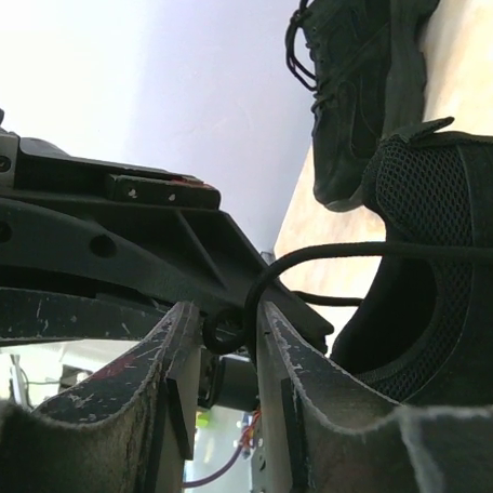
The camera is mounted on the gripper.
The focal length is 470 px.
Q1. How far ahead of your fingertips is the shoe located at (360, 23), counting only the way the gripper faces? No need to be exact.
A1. Around 31 centimeters

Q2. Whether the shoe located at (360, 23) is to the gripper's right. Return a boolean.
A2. True

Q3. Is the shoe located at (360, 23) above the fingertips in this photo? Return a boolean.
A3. True

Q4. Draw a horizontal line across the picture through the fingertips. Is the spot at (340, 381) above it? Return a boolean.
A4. False

